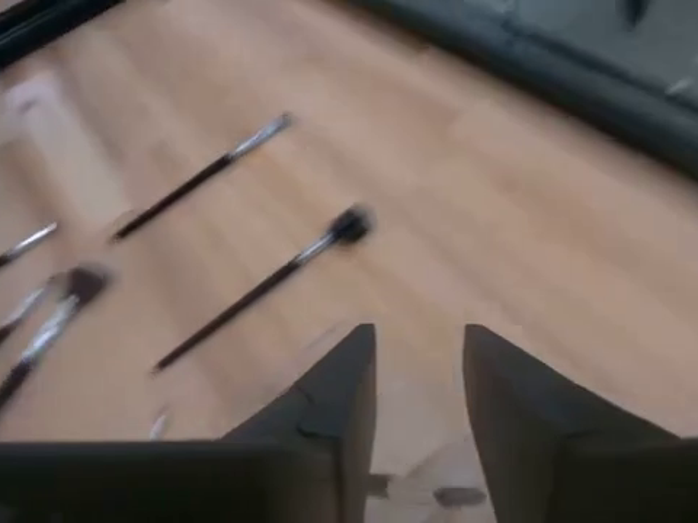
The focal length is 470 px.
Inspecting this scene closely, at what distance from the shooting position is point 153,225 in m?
0.338

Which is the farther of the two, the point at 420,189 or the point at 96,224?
the point at 96,224

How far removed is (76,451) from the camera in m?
0.036

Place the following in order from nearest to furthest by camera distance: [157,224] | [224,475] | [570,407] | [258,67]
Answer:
[224,475], [570,407], [157,224], [258,67]

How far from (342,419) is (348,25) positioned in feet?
1.374

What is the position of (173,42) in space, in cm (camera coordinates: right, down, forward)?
(-16.8, -21.1, 46.5)

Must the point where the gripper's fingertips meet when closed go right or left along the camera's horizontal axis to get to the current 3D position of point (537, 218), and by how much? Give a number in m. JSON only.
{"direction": "right", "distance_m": 0.092}

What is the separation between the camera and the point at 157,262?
31.9 centimetres

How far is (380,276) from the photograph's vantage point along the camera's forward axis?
27.2 centimetres

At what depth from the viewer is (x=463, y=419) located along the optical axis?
220 mm

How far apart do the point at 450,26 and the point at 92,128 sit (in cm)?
31.1

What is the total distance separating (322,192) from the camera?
0.317m

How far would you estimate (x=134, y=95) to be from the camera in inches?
16.98

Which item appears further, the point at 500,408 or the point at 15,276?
the point at 15,276

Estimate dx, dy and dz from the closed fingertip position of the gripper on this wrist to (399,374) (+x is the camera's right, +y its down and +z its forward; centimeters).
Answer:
(0.9, 3.8, 13.1)

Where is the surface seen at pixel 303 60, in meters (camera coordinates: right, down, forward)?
(-0.038, -0.170, 0.402)

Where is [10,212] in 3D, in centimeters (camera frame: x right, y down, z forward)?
(-26.3, -3.8, 38.3)

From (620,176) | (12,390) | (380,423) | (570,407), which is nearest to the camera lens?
(570,407)

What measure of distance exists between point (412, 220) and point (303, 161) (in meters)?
0.097

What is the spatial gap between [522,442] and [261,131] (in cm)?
33.2

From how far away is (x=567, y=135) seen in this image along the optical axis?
294 millimetres

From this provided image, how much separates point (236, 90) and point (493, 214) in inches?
9.70

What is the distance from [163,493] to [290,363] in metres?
0.225

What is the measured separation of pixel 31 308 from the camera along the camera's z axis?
0.323m

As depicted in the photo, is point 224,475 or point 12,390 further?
point 12,390

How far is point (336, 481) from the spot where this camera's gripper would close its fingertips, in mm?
58

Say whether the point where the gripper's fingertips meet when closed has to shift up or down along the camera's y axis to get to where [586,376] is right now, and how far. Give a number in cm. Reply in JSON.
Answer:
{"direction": "down", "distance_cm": 3.6}
